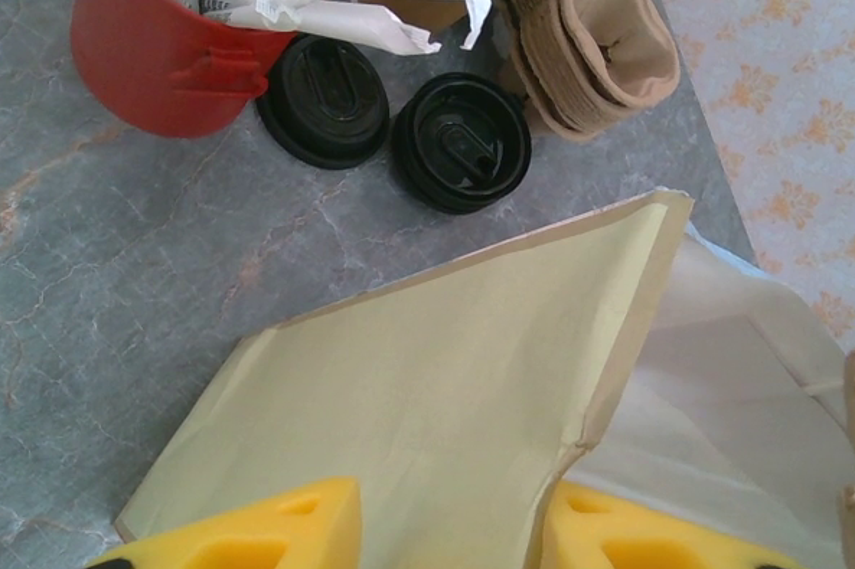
<question>A person stands in front of the camera, facing it. Which of their hands, right or left, is farther from the brown cup carrier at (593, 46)?</question>
<answer>right</answer>
<question>Which side of the gripper, left or right, faces away from the brown cup carrier in the camera image?</question>
<answer>left</answer>
